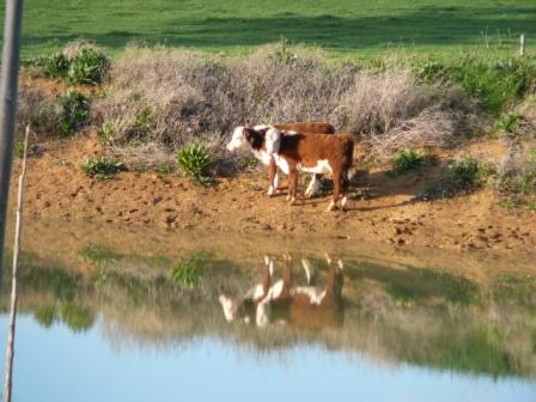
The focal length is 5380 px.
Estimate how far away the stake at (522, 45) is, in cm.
8800.0
